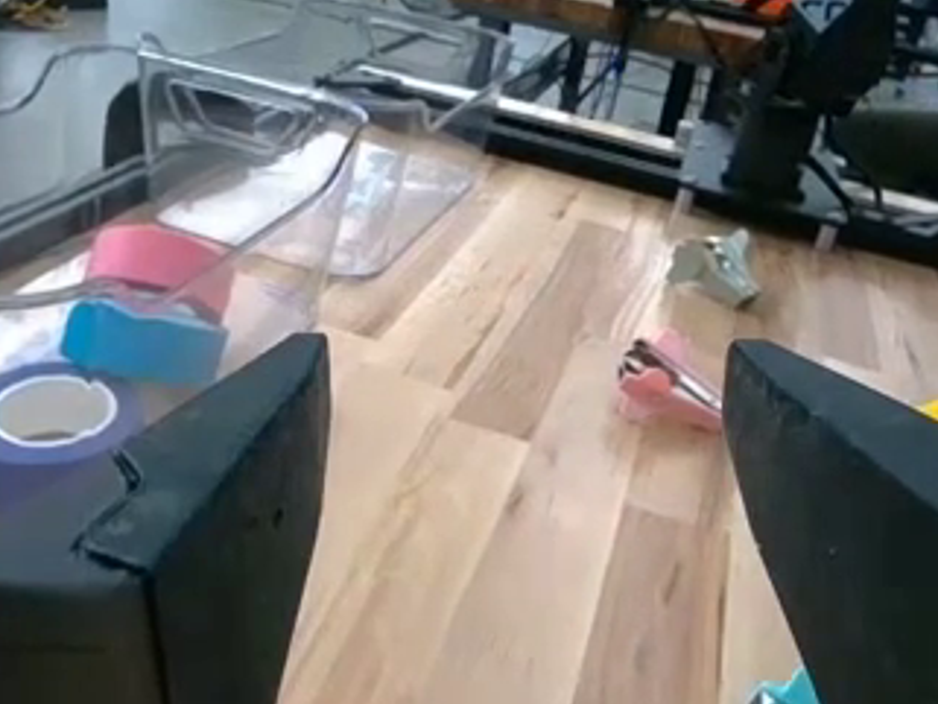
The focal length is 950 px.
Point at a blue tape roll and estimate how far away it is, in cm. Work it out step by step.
Position in the image: (159, 346)
Edge pixels: (62, 333), (219, 353)
Apparent size = √((219 - 62)² + (353 - 333)²) = 158 px
True size ≈ 6.1 cm
Distance = focal length · true size / apparent size = 950 · 6.1 / 158 = 36.7 cm
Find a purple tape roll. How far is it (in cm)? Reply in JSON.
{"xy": [54, 416], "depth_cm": 33.4}
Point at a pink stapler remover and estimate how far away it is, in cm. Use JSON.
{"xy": [670, 395], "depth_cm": 45.9}
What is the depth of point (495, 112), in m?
0.798
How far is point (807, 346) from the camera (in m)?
0.552
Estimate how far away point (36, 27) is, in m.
4.200
